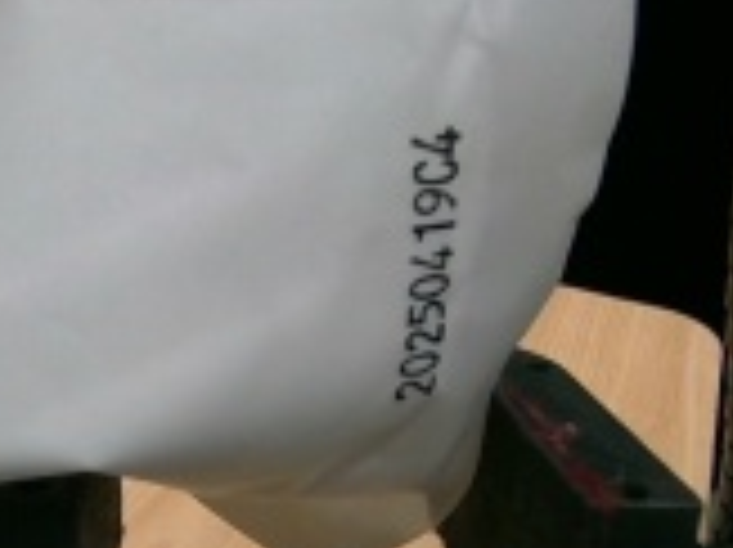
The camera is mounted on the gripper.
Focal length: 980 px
How far away from the viewer does the spot at pixel x=308, y=244 sit?
Options: 7.1 cm | 3.3 cm | 4.8 cm | 2.2 cm
Answer:
7.1 cm
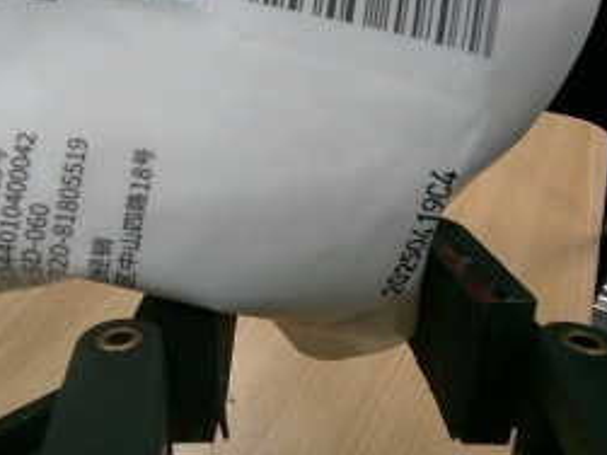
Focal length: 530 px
How far away from the viewer does the spot at pixel x=211, y=323 sit?
Options: 12.3 cm | 7.7 cm
Answer:
7.7 cm
